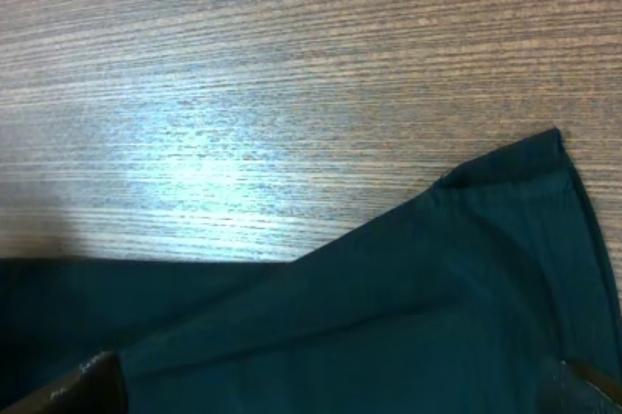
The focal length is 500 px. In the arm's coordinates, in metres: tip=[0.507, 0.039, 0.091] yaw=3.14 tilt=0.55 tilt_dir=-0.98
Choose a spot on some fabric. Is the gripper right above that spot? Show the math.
Fabric: pixel (350, 359)
Where the gripper would land: (429, 296)
Error right in the picture ≈ -0.032 m
Error up in the picture ≈ -0.028 m
Picture right, in the arm's axes = (cos(yaw), sin(yaw)) = (cos(3.14), sin(3.14)) = (-1.000, 0.002)
Picture up, in the arm's axes = (-sin(yaw), cos(yaw)) = (-0.002, -1.000)
Move = error right · picture right + error up · picture up = -0.032 · (-1.000, 0.002) + (-0.028) · (-0.002, -1.000) = (0.032, 0.028) m
Target = tip + move = (0.507, 0.039) + (0.032, 0.028) = (0.539, 0.067) m
Distance to move = √(0.032² + 0.028²) = 0.043 m
Lined up (within 0.02 m)? 0.043 ≥ 0.02, so no
